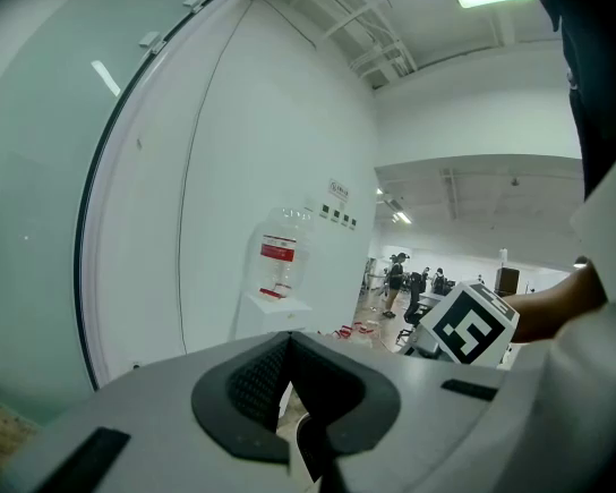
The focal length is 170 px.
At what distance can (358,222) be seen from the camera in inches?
58.18

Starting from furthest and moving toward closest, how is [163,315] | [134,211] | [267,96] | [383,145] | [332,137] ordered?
[383,145] > [332,137] > [267,96] > [163,315] > [134,211]

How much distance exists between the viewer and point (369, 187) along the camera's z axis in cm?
155.8

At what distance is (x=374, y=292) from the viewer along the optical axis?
4211mm

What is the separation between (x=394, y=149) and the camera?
1521 mm

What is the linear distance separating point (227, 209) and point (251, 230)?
170mm

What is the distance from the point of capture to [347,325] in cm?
156.0

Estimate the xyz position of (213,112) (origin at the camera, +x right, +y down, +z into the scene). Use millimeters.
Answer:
(-444, -662, 635)

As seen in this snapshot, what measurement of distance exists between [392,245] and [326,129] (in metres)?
4.381

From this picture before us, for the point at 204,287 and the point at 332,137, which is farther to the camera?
the point at 332,137

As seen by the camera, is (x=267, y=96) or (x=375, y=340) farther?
(x=375, y=340)

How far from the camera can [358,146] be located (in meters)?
1.393

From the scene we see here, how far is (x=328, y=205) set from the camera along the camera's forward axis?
3.969ft

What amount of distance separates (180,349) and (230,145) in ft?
3.497

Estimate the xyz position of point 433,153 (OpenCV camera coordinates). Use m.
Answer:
(1.159, -0.846, 1.293)

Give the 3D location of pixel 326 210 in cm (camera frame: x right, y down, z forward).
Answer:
(13.4, -25.7, 119.7)

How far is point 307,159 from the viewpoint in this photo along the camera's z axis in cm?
103.8

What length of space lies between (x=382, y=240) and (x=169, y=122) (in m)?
4.976

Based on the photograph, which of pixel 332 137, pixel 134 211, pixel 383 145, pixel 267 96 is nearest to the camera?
pixel 134 211

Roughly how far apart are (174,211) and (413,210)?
18.141 ft

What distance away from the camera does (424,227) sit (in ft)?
14.558

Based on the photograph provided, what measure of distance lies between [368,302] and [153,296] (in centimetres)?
401.9

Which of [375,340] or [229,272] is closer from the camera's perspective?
[229,272]
